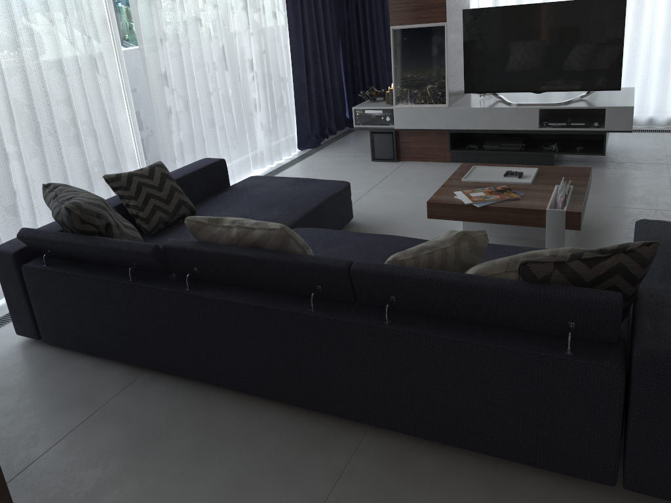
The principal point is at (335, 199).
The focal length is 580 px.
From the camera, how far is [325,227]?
3.58 m

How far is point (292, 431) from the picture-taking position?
81.7 inches

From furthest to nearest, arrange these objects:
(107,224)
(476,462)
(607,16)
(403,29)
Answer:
(403,29) → (607,16) → (107,224) → (476,462)

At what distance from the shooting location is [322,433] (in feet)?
6.73

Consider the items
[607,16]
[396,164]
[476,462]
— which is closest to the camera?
[476,462]

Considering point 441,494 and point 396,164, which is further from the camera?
point 396,164

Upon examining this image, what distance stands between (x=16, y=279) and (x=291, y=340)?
1.49 m

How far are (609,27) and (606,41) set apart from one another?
102 millimetres

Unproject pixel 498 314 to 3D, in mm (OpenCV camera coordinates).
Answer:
(496, 349, 1757)

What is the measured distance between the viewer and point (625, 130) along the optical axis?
4.40 m

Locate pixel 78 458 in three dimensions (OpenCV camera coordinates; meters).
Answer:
(-0.91, 0.91, 2.05)

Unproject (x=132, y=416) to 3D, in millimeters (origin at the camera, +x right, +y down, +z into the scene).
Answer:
(-785, 838, 2241)

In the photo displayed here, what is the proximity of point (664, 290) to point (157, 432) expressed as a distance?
1801 millimetres

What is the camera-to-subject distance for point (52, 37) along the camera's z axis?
11.3 ft

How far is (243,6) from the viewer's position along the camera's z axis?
5007 millimetres

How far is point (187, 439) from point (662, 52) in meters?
5.43

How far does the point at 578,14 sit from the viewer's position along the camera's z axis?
4468 mm

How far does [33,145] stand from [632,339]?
3.23 m

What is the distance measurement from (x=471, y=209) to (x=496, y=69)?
2176mm

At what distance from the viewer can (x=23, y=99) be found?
3.33 metres

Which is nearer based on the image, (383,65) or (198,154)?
(198,154)

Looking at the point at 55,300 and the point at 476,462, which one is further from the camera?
the point at 55,300

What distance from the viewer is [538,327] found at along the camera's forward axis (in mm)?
1722
